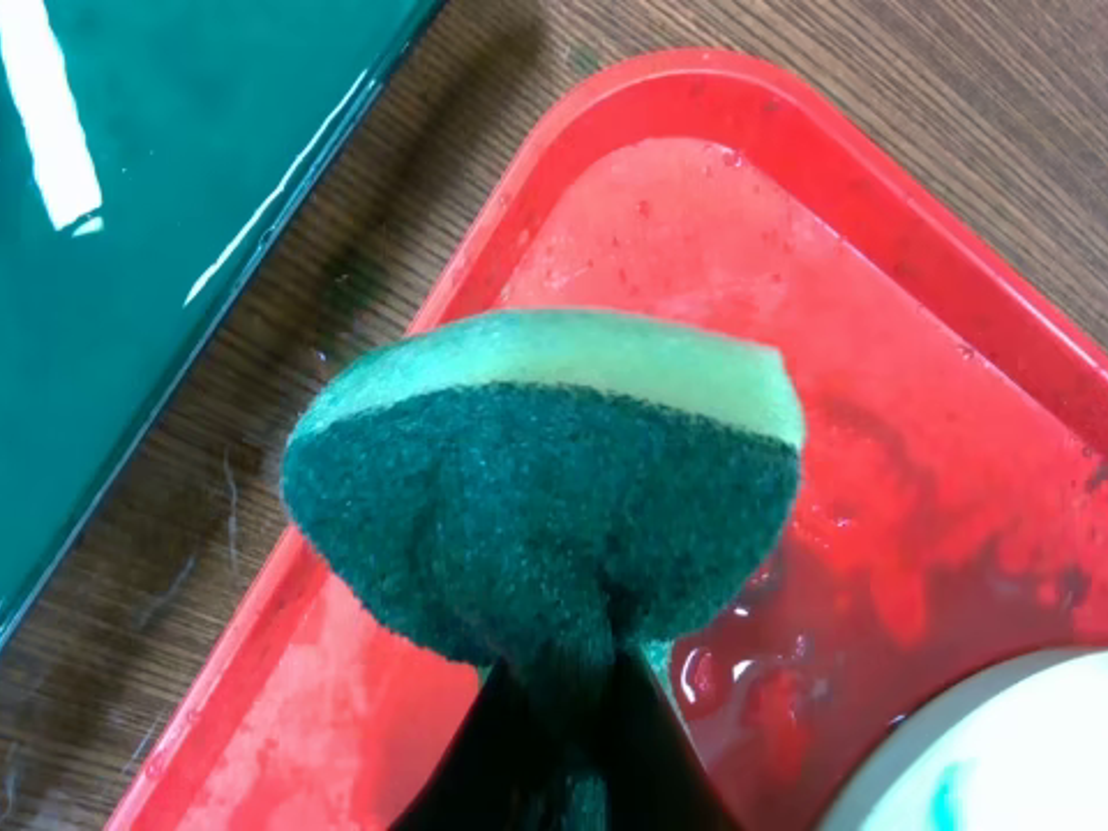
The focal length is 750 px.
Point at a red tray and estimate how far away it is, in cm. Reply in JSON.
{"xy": [1023, 515], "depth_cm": 21.3}
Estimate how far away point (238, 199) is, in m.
0.145
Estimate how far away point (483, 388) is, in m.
0.070
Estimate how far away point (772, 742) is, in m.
0.199
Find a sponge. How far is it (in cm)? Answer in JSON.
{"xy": [541, 462], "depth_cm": 7.3}
